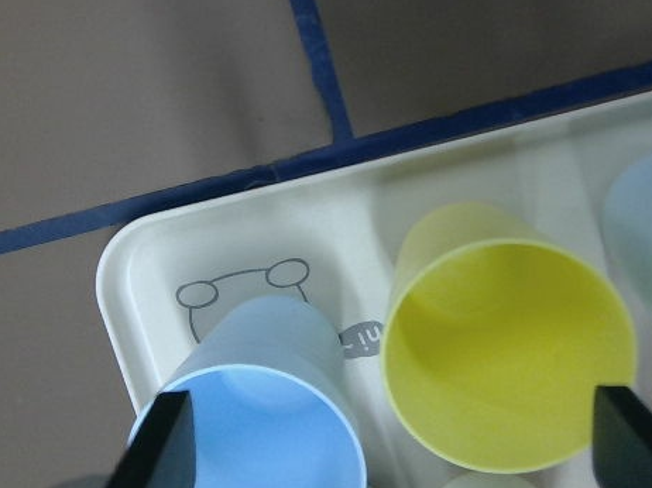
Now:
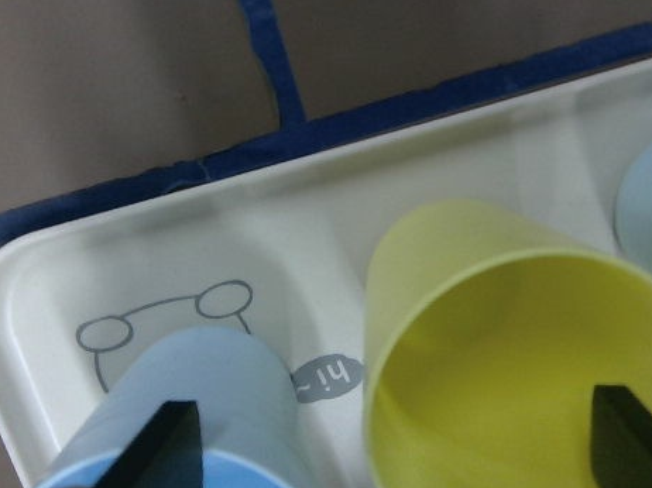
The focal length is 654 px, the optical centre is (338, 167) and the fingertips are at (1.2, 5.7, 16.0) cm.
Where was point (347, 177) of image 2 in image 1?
[384, 182]
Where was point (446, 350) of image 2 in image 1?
[452, 317]
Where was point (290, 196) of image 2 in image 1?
[338, 196]
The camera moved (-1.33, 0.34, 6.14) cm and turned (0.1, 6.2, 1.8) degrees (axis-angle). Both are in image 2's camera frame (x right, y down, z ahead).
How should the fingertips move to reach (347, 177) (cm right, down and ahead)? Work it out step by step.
Match in image 1: (384, 182)
Lens distortion: small
With the camera's turn undone = (384, 182) rotated by (-0.1, -6.2, -1.8) degrees = (314, 183)
Disparity in x = 314 − 347 = -33 px
Pixels from centre = 314 − 338 = -24 px
Depth = (focal length × move right − pixels from centre × move ahead) ÷ disparity = (654 × (-1.33) − (-24) × 6.14) ÷ (-33) = (-869.82 − (-147.36)) ÷ (-33) = -722.46 ÷ (-33) = 21.9 cm
Right of the camera = (x − centre x) × depth ÷ focal length = (347 − 338) × 21.9 ÷ 654 = 0.3 cm
Down from the camera = (y − centre y) × depth ÷ focal length = (177 − 167) × 21.9 ÷ 654 = 0.3 cm
From the fingertips = (right, down, depth) − fingertips = (0.3, 0.3, 21.9) − (1.2, 5.7, 16.0) = (-0.9, -5.4, 5.9) cm
If I closed now, would that point be between the fingertips? no
